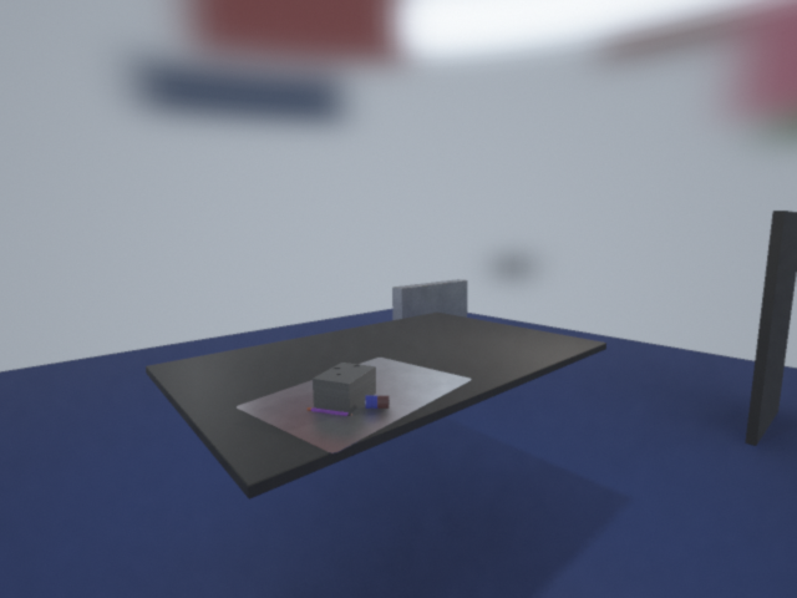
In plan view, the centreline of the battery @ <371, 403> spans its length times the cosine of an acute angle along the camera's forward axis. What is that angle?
90 deg.
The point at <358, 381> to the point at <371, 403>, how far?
6.5 centimetres.
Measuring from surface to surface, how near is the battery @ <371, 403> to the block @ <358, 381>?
1.6 centimetres.
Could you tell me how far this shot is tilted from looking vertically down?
81 deg.
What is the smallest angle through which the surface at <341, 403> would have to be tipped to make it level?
90 deg.
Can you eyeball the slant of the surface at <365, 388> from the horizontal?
90 deg.
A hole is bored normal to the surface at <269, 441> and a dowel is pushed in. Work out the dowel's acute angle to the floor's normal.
0 deg.
